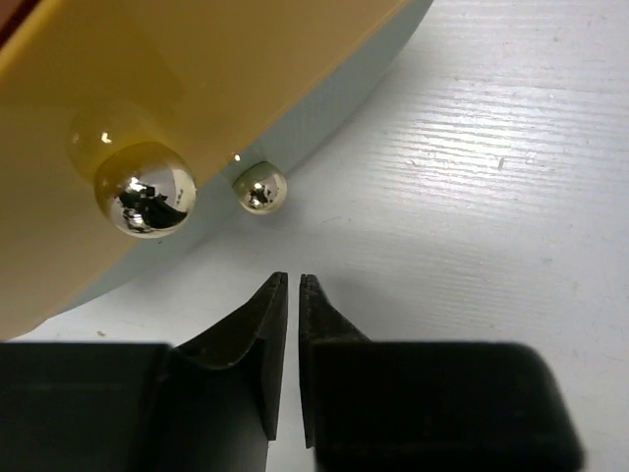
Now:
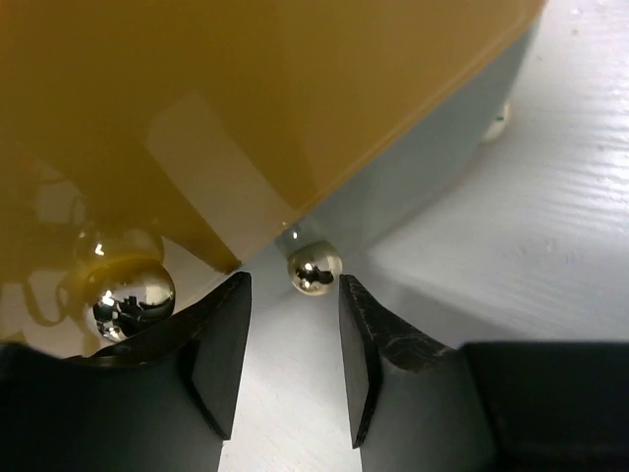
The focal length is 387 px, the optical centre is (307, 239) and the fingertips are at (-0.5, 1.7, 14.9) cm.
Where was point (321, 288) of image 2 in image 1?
[267, 207]
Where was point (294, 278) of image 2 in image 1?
[244, 197]
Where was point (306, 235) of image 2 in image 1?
[248, 156]
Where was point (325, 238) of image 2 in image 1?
[266, 158]
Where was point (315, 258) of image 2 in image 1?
[264, 177]
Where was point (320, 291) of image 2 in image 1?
[266, 210]
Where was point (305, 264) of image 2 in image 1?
[255, 183]
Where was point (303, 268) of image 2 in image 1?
[253, 188]
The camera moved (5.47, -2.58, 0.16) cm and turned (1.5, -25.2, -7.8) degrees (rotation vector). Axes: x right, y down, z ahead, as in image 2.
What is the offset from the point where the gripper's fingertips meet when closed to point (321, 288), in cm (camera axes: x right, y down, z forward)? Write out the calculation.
Match in image 1: (267, 207)
Lens distortion: small
Corrected for the turn = (267, 207) rotated by (-1.5, 25.2, 7.8) degrees = (446, 223)
Shift in x = 446 − 321 = 125 px
Pixels from centre = 446 − 307 = 139 px
Depth = (focal length × move right − pixels from centre × move ahead) / shift = (387 × 5.47 − 139 × 0.16) / 125 = (2116.89 − 22.24) / 125 = 2094.65 / 125 = 16.8 cm
Right of the camera = (x − centre x) × depth / focal length = (321 − 307) × 16.8 / 387 = 0.6 cm
Down from the camera = (y − centre y) × depth / focal length = (288 − 239) × 16.8 / 387 = 2.1 cm
Offset = (right, down, depth) − fingertips = (0.6, 2.1, 16.8) − (-0.5, 1.7, 14.9) = (1.1, 0.4, 1.9) cm
Is that point where the fingertips would close? maybe
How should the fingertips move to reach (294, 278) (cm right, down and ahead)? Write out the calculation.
Match in image 1: (244, 197)
Lens distortion: small
Corrected for the turn = (244, 197) rotated by (-1.5, 25.2, 7.8) degrees = (423, 210)
Shift in x = 423 − 294 = 129 px
Pixels from centre = 423 − 307 = 116 px
Depth = (focal length × move right − pixels from centre × move ahead) / shift = (387 × 5.47 − 116 × 0.16) / 129 = (2116.89 − 18.56) / 129 = 2098.33 / 129 = 16.3 cm
Right of the camera = (x − centre x) × depth / focal length = (294 − 307) × 16.3 / 387 = -0.5 cm
Down from the camera = (y − centre y) × depth / focal length = (278 − 239) × 16.3 / 387 = 1.6 cm
Offset = (right, down, depth) − fingertips = (-0.5, 1.6, 16.3) − (-0.5, 1.7, 14.9) = (0.0, -0.1, 1.4) cm
Is that point where the fingertips would close? maybe
